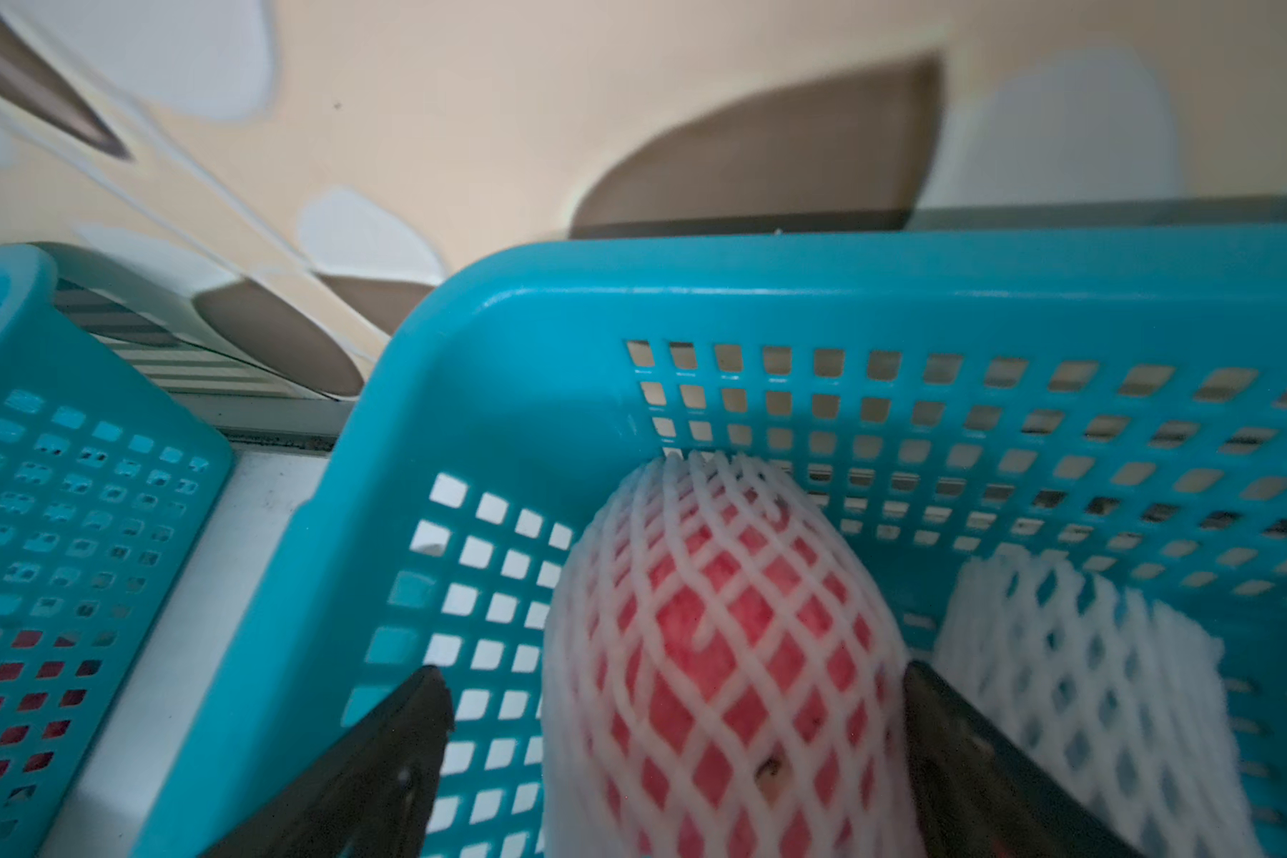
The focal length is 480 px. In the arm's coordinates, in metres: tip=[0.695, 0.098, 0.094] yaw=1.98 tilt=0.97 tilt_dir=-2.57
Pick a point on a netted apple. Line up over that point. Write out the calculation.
Netted apple: at (707, 630)
Going straight down, the gripper lands at: (665, 694)
Error right in the picture ≈ 0.011 m
Error up in the picture ≈ 0.010 m
Picture right, in the arm's axes = (cos(yaw), sin(yaw)) = (cos(1.98), sin(1.98)) = (-0.398, 0.917)
Picture up, in the arm's axes = (-sin(yaw), cos(yaw)) = (-0.917, -0.398)
Move = error right * picture right + error up * picture up = 0.011 * (-0.398, 0.917) + 0.010 * (-0.917, -0.398) = (-0.014, 0.006) m
New position = tip + move = (0.695, 0.098) + (-0.014, 0.006) = (0.681, 0.104) m
Length of the move = sqrt((-0.014)^2 + 0.006^2) = 0.015 m
Lined up before the move (within 0.02 m)? 0.015 < 0.02, so yes
